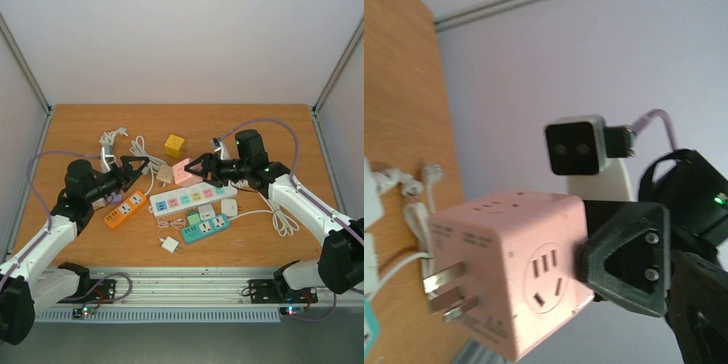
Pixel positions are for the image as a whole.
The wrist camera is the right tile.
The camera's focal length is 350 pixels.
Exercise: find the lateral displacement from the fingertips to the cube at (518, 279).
0.6 cm to the right
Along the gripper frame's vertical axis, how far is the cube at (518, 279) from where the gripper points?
4.0 cm down
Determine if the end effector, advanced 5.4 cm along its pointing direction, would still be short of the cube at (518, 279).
no
